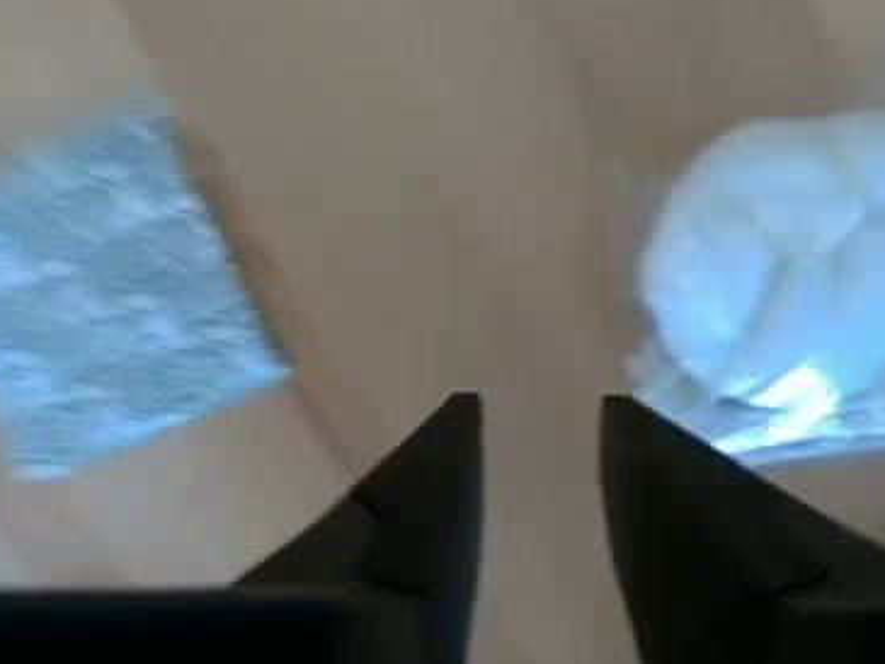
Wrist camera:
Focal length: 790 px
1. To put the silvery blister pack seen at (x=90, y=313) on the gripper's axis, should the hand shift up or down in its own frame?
down
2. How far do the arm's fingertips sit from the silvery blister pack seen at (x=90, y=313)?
approximately 154 mm
